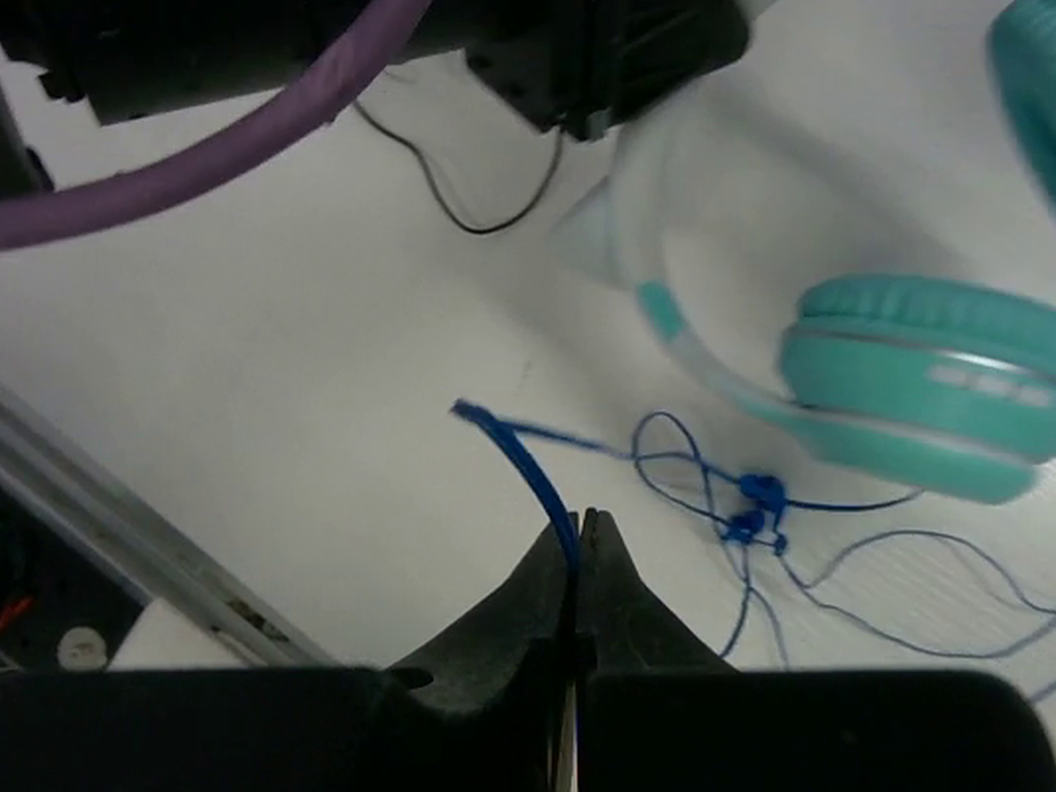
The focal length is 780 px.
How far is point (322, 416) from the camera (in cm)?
42.5
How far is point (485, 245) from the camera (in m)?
0.412
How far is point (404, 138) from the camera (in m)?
0.424
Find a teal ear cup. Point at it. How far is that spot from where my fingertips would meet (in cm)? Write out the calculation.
Where the fingertips would meet: at (583, 528), depth ≈ 14.9 cm
Teal ear cup: at (946, 387), depth ≈ 20.5 cm
Forward = object depth - fingertip depth = 20.5 - 14.9 = 5.6 cm
Right of the fingertips ≈ 9.4 cm
Down from the fingertips ≈ -3.0 cm
Total distance = √(forward² + right² + down²) = √(5.6² + 9.4² + (-3.0)²) = 11.3 cm
